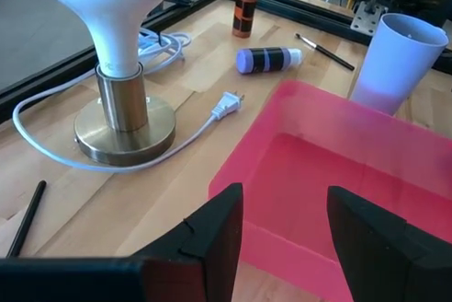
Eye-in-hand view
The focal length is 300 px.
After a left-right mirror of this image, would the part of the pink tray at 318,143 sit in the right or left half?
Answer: Left
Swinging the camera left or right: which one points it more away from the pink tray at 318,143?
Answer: Left
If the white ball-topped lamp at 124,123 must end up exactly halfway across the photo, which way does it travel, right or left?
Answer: Right
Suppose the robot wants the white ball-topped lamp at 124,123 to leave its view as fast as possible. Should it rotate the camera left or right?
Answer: Right
